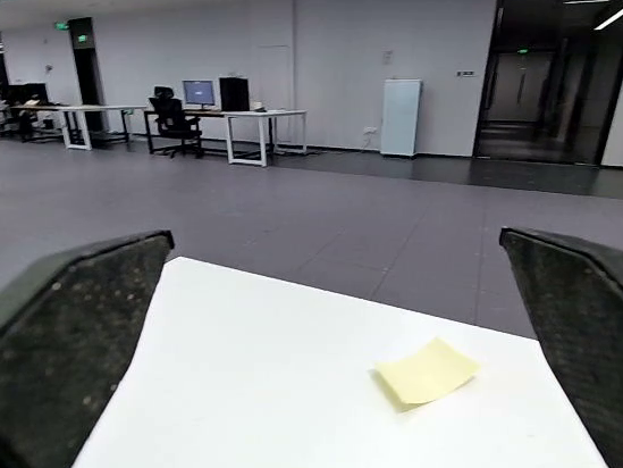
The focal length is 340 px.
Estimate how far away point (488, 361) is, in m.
0.320
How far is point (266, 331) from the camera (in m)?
0.362
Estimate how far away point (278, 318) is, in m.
0.382
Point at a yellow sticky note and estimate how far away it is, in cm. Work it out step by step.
Location: (426, 372)
Edge pixels: (420, 350), (440, 397)
Apparent size = √((440 − 420)² + (397 − 350)²) = 51 px
Actual size ≈ 4.8 cm
Depth = focal length × actual size / apparent size = 340 × 4.8 / 51 = 32.0 cm
